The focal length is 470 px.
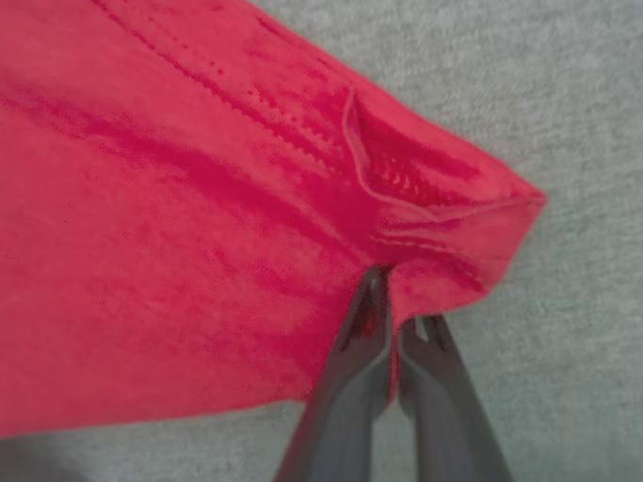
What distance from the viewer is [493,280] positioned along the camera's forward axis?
0.291 feet

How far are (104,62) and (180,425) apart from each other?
0.08 metres

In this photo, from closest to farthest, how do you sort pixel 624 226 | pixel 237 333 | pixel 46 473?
pixel 624 226 → pixel 237 333 → pixel 46 473

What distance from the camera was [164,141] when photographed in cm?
9.8

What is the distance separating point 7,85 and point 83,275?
44 millimetres

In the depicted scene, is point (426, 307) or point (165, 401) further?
point (165, 401)

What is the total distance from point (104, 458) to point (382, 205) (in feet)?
0.33

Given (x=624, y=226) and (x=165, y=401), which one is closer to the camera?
(x=624, y=226)

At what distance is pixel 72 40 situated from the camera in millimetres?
100

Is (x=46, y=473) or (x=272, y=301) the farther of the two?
(x=46, y=473)

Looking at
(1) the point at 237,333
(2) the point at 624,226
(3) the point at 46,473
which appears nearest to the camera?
(2) the point at 624,226

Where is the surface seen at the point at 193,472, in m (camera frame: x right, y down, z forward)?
(-0.031, 0.057, 0.118)

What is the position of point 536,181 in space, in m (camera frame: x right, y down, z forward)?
(0.041, -0.011, 0.085)

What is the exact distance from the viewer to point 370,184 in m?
0.09

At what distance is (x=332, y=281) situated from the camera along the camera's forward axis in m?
0.10

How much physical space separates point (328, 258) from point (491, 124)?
0.04 metres

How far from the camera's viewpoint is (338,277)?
94 millimetres

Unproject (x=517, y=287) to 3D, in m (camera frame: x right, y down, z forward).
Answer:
(0.039, 0.009, 0.089)

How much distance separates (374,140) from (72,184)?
67mm

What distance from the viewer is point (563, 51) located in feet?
0.26

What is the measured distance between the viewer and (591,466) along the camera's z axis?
9.1 centimetres

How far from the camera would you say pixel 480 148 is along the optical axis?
0.282 feet
